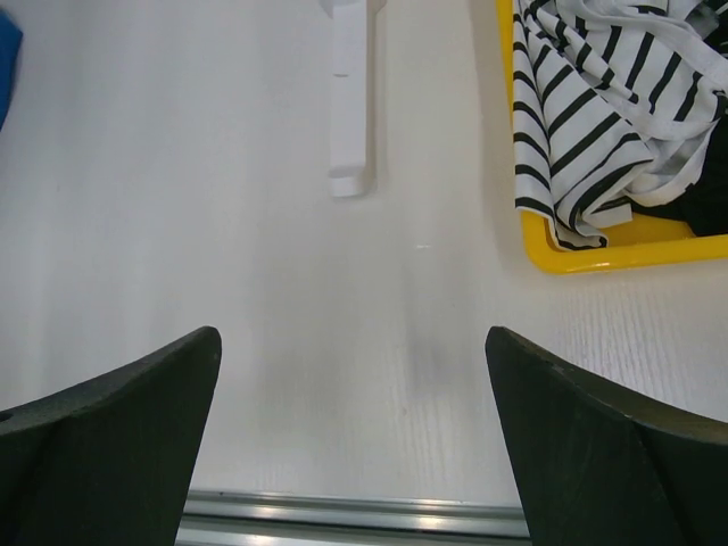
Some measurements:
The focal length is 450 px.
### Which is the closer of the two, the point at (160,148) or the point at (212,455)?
the point at (212,455)

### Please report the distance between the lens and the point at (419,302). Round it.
roughly 13 inches

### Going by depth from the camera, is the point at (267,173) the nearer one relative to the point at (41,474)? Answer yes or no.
no

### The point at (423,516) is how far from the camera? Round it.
roughly 12 inches

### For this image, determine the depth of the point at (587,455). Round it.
roughly 3 inches

